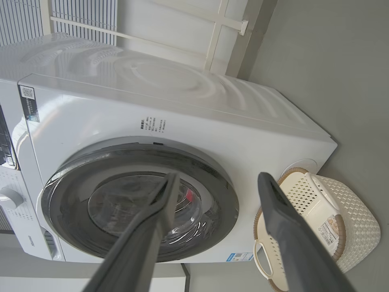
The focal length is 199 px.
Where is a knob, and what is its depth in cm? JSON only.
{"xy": [7, 199], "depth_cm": 46.9}
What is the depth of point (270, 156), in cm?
52.1
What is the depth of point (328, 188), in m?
0.43
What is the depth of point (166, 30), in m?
1.24
